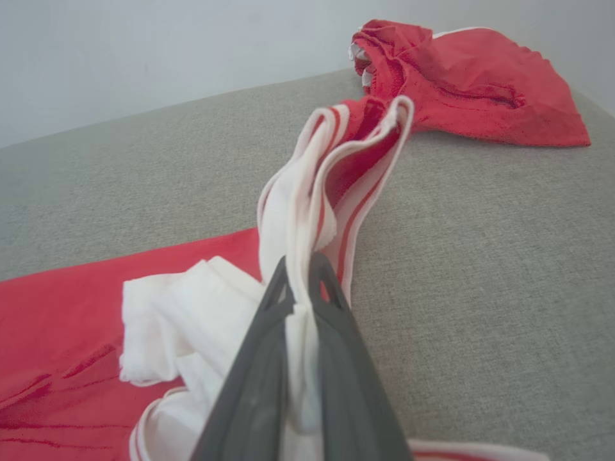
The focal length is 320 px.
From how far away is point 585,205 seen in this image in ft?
0.597

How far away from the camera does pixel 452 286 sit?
0.517ft

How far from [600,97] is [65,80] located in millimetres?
917

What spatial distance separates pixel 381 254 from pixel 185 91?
484mm

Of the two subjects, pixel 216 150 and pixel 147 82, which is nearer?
pixel 216 150

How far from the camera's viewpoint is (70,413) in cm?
13.9

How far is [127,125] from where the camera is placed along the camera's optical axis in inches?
13.32

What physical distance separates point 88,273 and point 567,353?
0.836ft

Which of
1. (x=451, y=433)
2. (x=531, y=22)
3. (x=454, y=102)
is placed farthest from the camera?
(x=531, y=22)

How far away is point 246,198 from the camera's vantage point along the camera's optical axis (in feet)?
0.729

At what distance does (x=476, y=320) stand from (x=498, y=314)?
0.035 feet

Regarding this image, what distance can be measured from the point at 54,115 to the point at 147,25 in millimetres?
223

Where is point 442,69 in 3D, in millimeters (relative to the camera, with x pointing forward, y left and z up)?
(215, -90, 107)

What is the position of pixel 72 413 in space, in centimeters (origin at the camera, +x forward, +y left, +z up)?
(13.8, 10.9, -8.4)

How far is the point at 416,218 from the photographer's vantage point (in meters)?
0.189

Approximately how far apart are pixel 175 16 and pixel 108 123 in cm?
21.5

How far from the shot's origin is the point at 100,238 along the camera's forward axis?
21.6 cm

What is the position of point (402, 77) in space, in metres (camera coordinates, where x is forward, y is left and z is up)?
(0.225, -0.066, 0.106)

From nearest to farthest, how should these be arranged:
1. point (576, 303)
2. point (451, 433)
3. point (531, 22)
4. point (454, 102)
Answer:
point (451, 433) < point (576, 303) < point (454, 102) < point (531, 22)

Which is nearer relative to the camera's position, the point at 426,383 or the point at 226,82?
the point at 426,383

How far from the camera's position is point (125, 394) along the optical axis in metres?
0.140

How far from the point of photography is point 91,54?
1.576 ft

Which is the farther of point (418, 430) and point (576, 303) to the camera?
point (576, 303)
